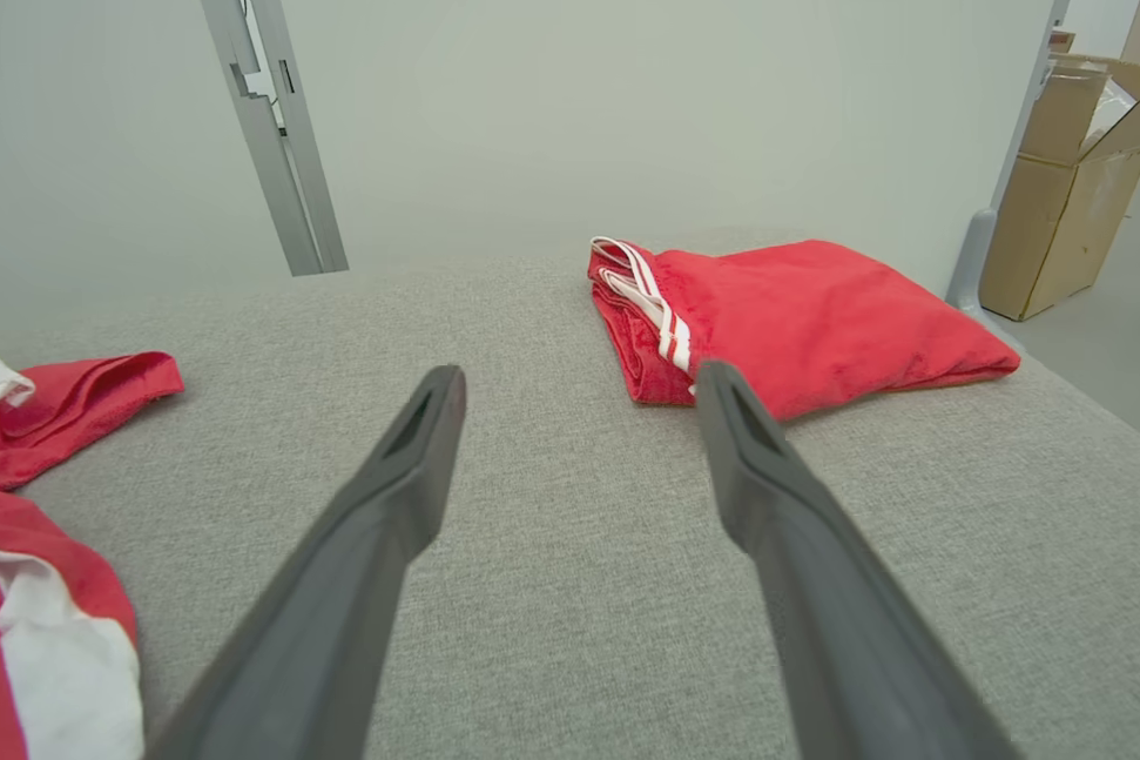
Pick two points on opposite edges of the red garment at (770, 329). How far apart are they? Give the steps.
True span ≈ 21.3 cm
Edges: (607, 327), (991, 333)
Apparent span = sqrt((991 - 607)^2 + (333 - 327)^2) = 384 px
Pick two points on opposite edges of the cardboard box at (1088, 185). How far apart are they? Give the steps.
True span ≈ 43.3 cm
Edges: (1040, 311), (1136, 65)
Apparent span = sqrt((1136 - 1040)^2 + (311 - 65)^2) = 264 px
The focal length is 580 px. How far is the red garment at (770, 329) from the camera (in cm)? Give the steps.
Depth = focal length * true span / apparent span = 580 * 21.3 / 384 = 32.2 cm
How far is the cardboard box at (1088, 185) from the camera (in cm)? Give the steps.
Depth = focal length * true span / apparent span = 580 * 43.3 / 264 = 95.1 cm
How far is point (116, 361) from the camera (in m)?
0.306
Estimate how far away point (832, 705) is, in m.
0.058
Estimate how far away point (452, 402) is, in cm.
10.1
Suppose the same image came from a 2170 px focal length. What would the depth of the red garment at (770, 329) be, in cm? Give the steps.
Depth = focal length * true span / apparent span = 2170 * 21.3 / 384 = 120.4 cm
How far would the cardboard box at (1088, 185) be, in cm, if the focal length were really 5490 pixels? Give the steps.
Depth = focal length * true span / apparent span = 5490 * 43.3 / 264 = 900.4 cm
